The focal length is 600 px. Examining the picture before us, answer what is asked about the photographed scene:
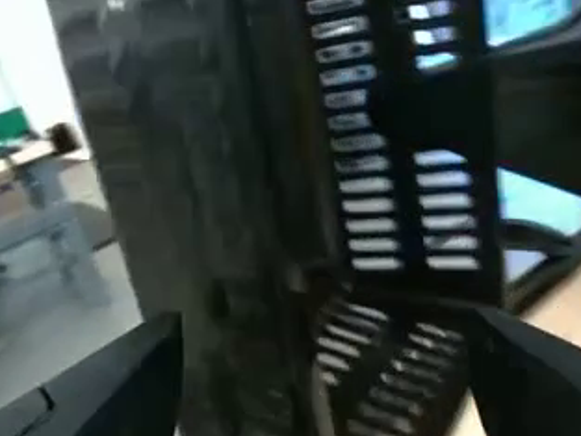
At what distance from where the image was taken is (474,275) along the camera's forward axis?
0.181 metres

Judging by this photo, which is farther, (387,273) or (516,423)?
(387,273)

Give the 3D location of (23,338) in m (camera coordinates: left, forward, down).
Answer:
(1.309, 2.867, 0.590)

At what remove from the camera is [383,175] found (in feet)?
0.615

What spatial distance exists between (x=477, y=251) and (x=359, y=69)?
6.5cm

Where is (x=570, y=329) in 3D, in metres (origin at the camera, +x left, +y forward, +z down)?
(-0.229, 0.497, 0.091)

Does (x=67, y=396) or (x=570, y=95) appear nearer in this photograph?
(x=67, y=396)

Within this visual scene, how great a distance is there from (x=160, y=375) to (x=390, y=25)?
0.128 meters

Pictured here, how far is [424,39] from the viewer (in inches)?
6.86

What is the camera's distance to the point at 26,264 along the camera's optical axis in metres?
3.539

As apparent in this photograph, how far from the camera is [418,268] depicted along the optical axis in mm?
190

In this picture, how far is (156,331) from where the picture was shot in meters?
0.094

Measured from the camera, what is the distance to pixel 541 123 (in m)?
0.162

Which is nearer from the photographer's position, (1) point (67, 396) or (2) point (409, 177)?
(1) point (67, 396)

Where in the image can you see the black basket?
[279,171]

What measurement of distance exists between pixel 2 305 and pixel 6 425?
12.086ft

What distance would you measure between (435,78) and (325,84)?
34 mm

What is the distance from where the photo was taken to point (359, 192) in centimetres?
19.3
